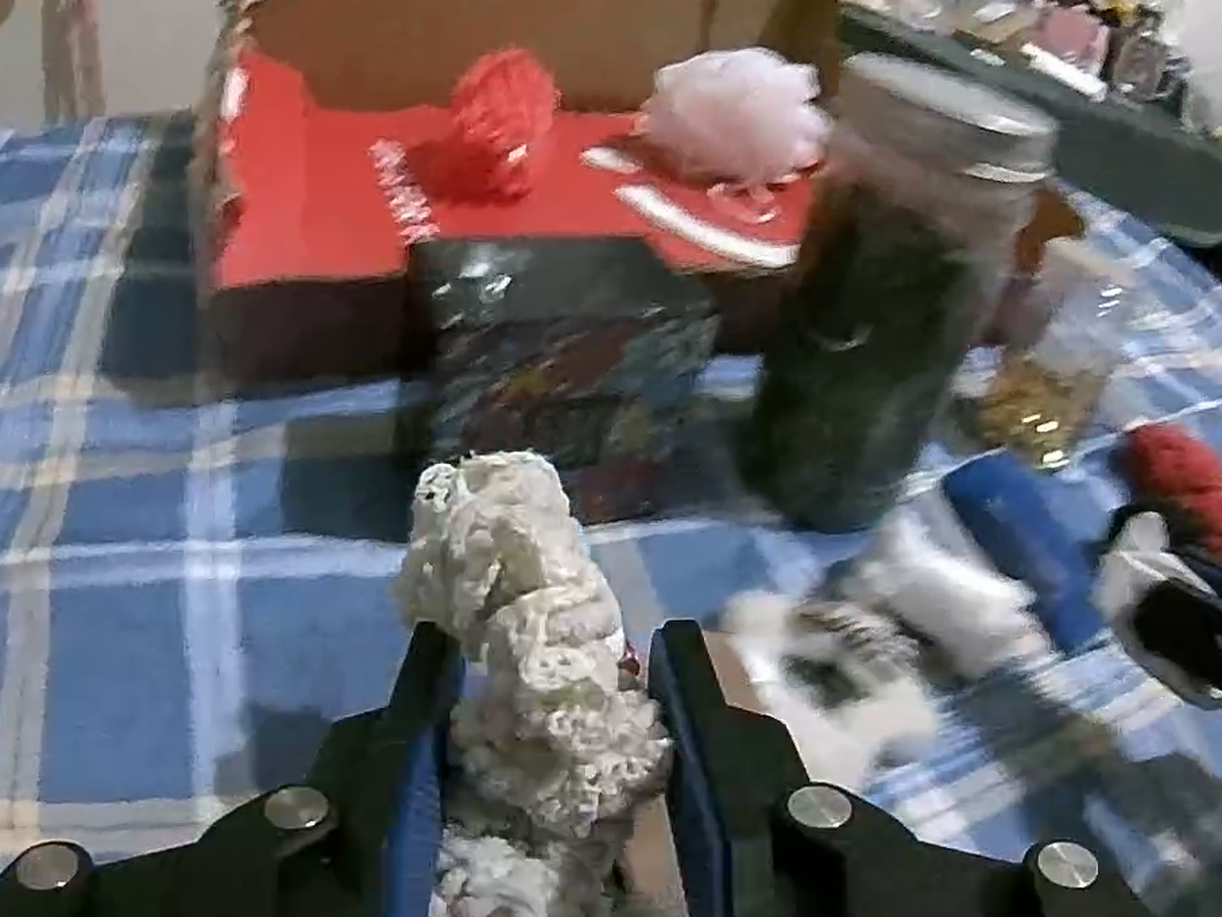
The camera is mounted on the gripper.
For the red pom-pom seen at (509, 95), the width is 40 millimetres.
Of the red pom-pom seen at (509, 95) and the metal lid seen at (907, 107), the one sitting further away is the red pom-pom.
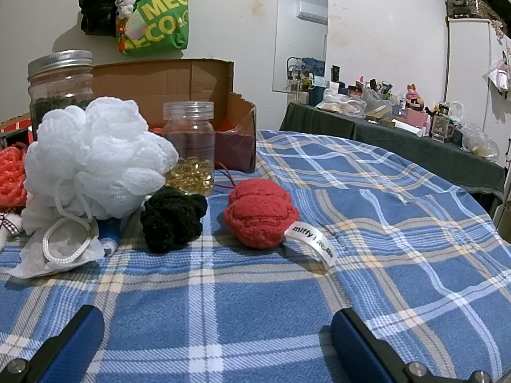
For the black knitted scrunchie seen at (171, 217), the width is 35 millimetres.
